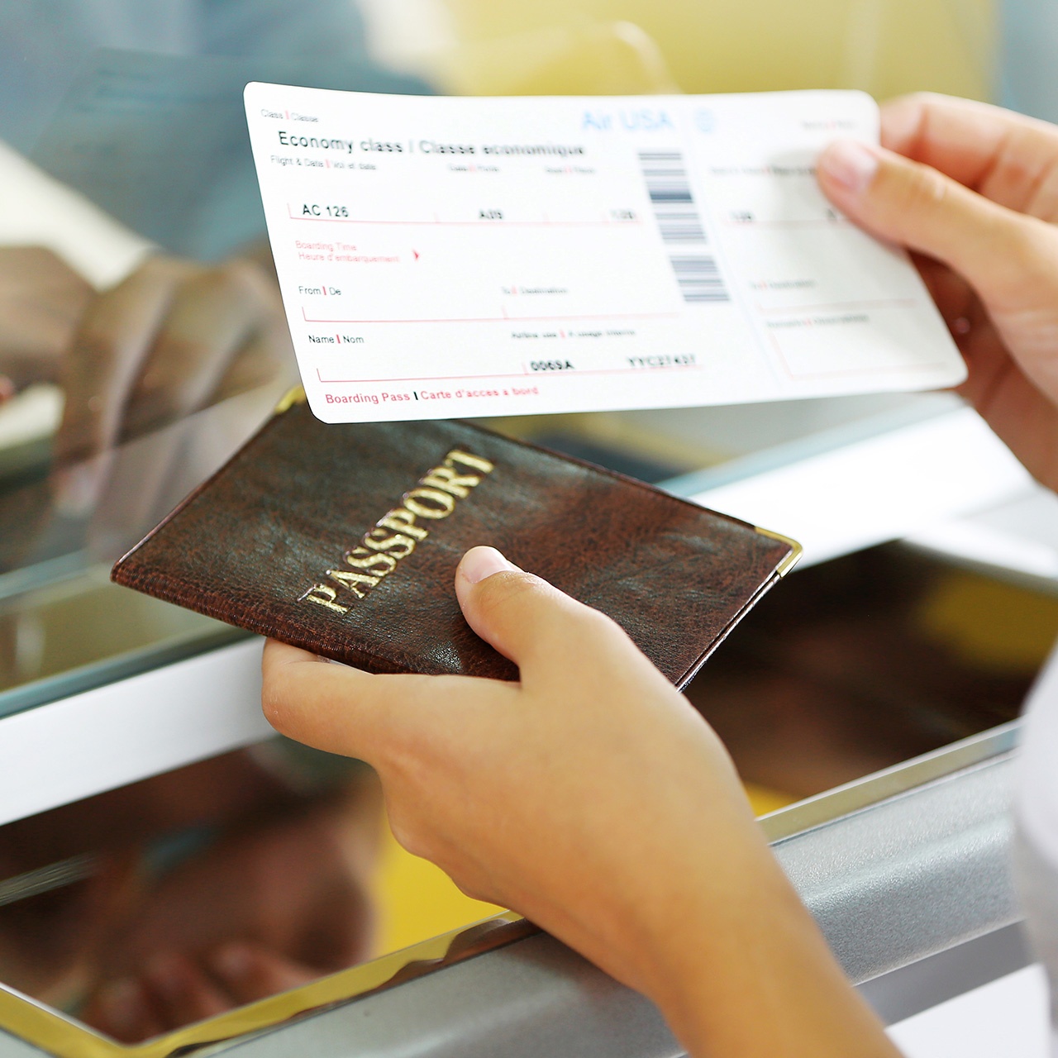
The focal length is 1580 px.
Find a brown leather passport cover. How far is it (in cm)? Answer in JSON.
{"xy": [407, 540], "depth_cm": 35.8}
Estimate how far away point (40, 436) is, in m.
0.428
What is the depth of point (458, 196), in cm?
38.4
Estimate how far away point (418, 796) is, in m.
0.316
